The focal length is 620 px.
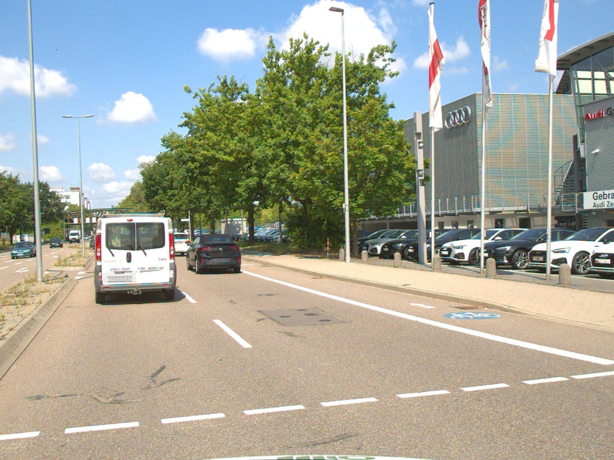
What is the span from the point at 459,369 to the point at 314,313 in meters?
5.34

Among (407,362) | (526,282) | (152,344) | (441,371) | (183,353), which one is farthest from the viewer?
(526,282)

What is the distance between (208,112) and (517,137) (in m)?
28.3

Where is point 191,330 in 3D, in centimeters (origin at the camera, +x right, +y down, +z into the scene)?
(-188, 156, 1010)

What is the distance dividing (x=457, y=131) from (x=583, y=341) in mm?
47901

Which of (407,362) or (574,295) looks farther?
(574,295)

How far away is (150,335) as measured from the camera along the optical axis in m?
9.85

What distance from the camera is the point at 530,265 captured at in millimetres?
19676

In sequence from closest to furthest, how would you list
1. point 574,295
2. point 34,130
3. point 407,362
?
point 407,362, point 574,295, point 34,130

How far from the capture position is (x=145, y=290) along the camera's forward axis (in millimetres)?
13690

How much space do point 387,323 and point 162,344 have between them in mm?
3748

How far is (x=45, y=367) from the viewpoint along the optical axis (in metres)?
7.38

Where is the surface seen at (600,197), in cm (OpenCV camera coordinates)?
(1746, -185, 3730)

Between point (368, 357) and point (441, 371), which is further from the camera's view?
point (368, 357)

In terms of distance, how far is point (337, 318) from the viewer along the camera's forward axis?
36.7 feet

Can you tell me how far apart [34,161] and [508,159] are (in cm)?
4200

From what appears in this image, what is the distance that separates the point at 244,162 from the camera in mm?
40832

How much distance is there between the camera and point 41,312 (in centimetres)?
1179

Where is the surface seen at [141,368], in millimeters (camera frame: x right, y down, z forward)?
(-1924, 1538, 7147)

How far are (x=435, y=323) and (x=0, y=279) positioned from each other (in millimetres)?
21872

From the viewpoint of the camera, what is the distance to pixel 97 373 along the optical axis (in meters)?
7.05

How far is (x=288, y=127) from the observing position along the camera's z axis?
114 ft

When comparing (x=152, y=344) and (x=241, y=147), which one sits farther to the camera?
(x=241, y=147)
